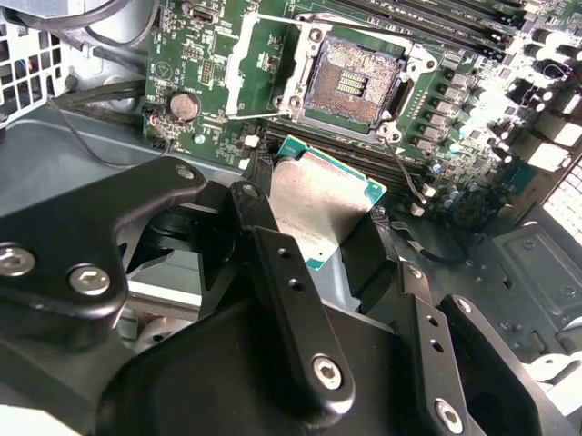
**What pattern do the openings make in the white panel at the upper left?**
A grid of openings

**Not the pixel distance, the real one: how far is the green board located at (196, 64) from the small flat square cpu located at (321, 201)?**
6.6 inches

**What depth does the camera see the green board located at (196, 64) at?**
10.0 inches

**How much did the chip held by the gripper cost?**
I can't tell what the chip cost from the photo.

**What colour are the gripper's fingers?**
The gripper's fingers are black.

